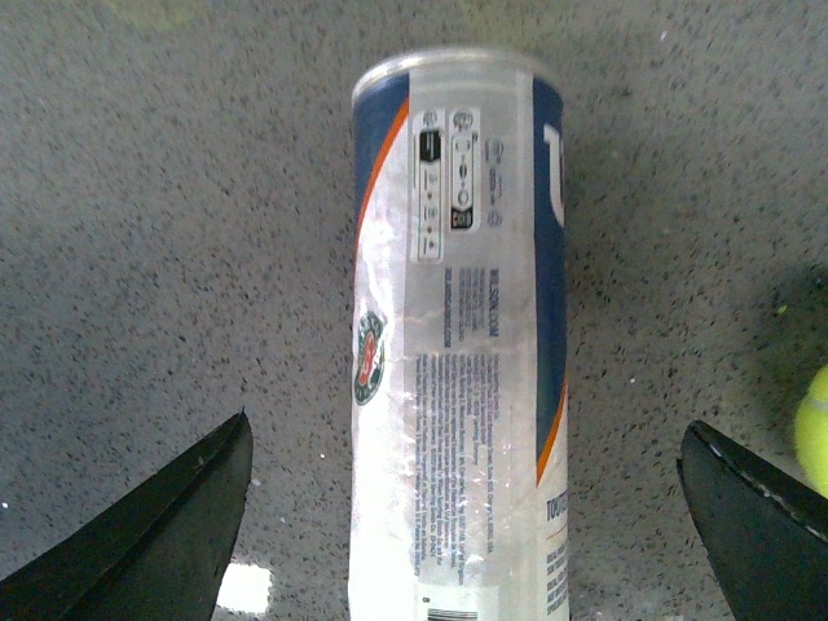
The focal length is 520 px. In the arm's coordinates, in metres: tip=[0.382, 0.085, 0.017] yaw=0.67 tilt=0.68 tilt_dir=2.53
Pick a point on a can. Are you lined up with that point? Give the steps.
Can: pixel (453, 351)
Spot straight below the gripper: (480, 415)
Error right in the image ~ -0.007 m
Error up in the image ~ 0.018 m
Image right, in the arm's axes = (cos(yaw), sin(yaw)) = (cos(0.67), sin(0.67)) = (0.784, 0.621)
Image up, in the arm's axes = (-sin(yaw), cos(yaw)) = (-0.621, 0.784)
Move = error right * image right + error up * image up = -0.007 * (0.784, 0.621) + 0.018 * (-0.621, 0.784) = (-0.017, 0.010) m
Goal = tip + move = (0.382, 0.085) + (-0.017, 0.010) = (0.365, 0.095) m
Distance to move = sqrt((-0.017)**2 + 0.010**2) = 0.01972 m
Lined up (within 0.02 m)? 0.01972 < 0.02, so yes
